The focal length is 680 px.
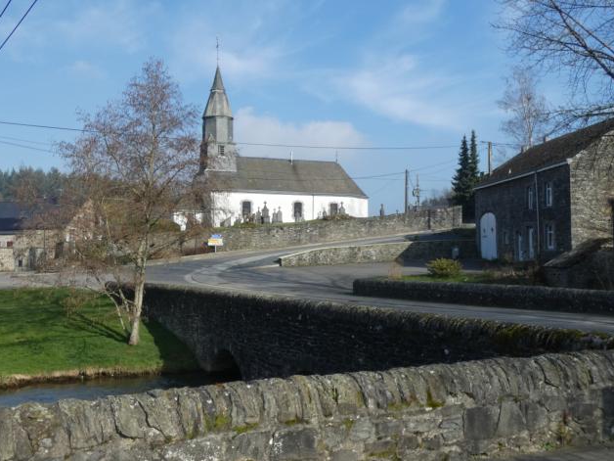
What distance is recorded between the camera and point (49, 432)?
458cm

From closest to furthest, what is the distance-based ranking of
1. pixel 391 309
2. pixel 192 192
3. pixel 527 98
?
pixel 391 309 → pixel 192 192 → pixel 527 98

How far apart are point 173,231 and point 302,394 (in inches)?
753

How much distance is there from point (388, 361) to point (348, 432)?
18.2 feet

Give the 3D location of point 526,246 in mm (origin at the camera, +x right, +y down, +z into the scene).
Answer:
(12459, 888, 38684)

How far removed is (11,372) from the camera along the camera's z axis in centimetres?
2173

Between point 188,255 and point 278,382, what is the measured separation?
43.4m

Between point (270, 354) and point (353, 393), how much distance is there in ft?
35.1

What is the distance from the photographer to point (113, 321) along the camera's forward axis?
2712cm

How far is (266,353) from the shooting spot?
16.1 metres

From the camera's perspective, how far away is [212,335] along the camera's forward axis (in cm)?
2089

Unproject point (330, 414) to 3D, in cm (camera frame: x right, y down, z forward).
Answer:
(18, 141, 525)

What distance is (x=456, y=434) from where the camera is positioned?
18.3 feet

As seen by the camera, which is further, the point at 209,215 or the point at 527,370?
the point at 209,215

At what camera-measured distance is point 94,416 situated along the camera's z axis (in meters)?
4.70

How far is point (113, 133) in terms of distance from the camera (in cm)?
2149

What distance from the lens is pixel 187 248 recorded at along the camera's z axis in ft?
159

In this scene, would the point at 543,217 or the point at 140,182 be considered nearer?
the point at 140,182

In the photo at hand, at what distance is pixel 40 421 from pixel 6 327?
24.3 meters

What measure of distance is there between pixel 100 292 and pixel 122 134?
6.09 meters

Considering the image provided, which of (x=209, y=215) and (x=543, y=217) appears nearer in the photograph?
(x=209, y=215)

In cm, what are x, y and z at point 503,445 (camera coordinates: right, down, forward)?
(164, 179, 569)

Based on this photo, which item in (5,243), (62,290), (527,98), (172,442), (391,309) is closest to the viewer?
(172,442)
